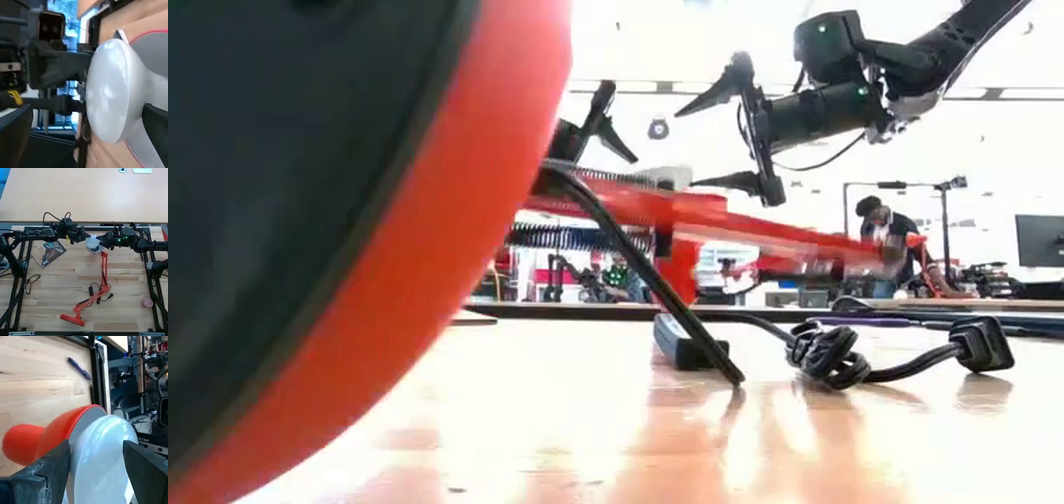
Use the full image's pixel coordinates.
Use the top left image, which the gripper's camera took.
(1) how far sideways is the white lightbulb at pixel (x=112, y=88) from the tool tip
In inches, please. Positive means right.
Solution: 0.7
